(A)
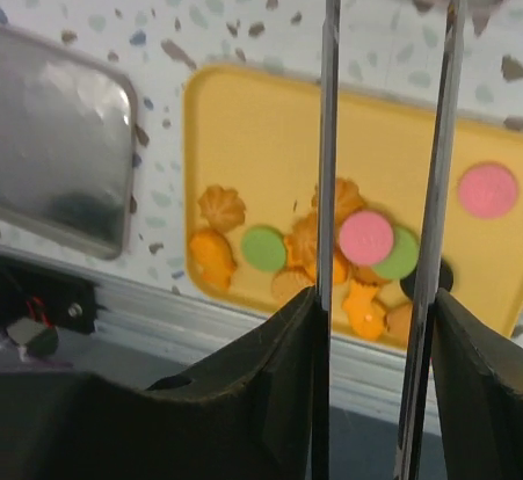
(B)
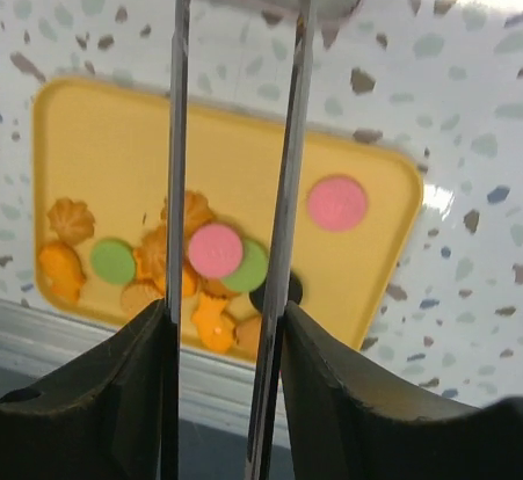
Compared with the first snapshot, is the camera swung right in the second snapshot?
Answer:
Yes
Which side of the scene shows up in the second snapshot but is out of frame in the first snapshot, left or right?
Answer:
Right
